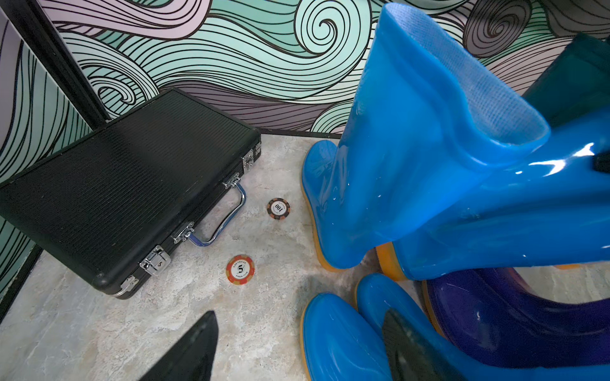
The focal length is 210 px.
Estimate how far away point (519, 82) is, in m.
0.48
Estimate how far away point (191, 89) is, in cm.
43.4
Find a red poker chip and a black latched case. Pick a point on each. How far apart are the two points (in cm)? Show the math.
Red poker chip: pixel (240, 266), depth ≈ 31.2 cm
Black latched case: pixel (105, 203), depth ≈ 27.0 cm
Gap in the image plane ≈ 18.2 cm
Depth gap = 31.2 − 27.0 = 4.2 cm
Distance = √(gap in the image plane² + depth gap²) = √(18.2² + 4.2²) = 18.7 cm
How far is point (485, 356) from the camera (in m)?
0.25
